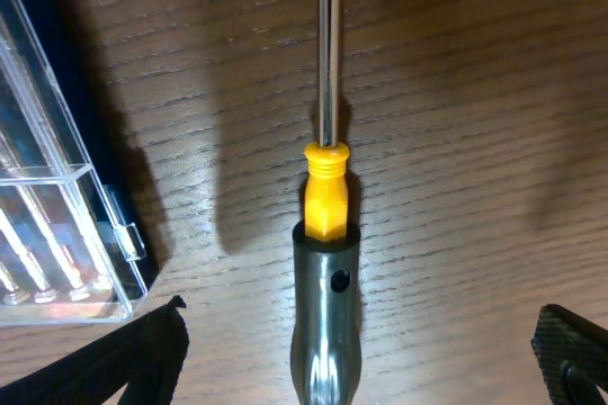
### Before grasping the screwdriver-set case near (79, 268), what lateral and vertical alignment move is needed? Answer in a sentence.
Slide 3.1 in left and 0.4 in up.

